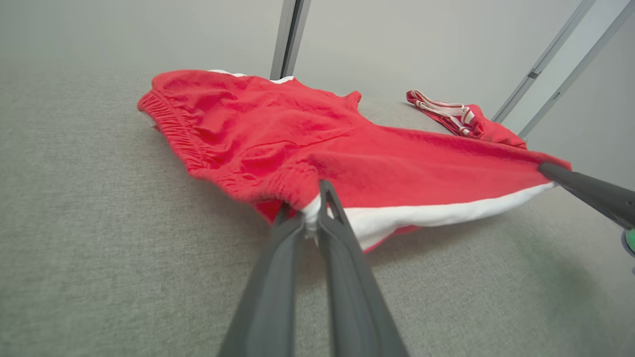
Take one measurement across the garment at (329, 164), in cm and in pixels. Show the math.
Actual size ≈ 28.7 cm
Endpoints: (157, 128), (520, 204)
Size in pixels = √((520 − 157)² + (204 − 128)²) = 371 px
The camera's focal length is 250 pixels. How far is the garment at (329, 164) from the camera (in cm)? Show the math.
Depth = focal length × actual size / size in pixels = 250 × 28.7 / 371 = 19.3 cm
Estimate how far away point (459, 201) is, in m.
0.174
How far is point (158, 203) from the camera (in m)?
0.162
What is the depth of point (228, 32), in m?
0.578
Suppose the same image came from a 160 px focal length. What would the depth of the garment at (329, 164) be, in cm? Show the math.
Depth = focal length × actual size / size in pixels = 160 × 28.7 / 371 = 12.4 cm
